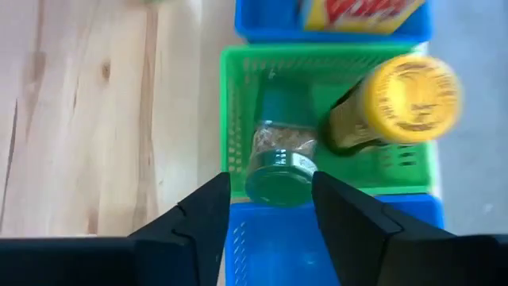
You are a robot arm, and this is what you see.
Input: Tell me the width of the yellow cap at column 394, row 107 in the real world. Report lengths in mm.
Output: 50
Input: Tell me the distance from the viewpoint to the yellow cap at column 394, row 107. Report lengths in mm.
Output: 135
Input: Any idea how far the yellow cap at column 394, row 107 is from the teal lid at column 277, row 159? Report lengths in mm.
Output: 68
